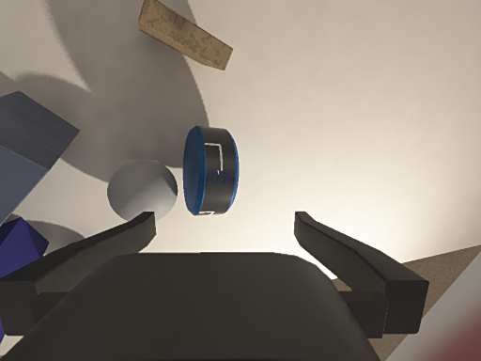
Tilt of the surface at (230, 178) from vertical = 72 degrees
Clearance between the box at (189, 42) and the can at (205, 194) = 0.049 m
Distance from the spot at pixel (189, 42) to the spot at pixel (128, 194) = 0.125 m
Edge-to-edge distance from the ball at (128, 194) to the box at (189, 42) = 0.097 m
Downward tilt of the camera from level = 54 degrees
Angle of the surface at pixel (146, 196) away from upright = 68 degrees
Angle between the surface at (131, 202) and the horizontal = 22 degrees
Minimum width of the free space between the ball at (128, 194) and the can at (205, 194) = 0.008 m
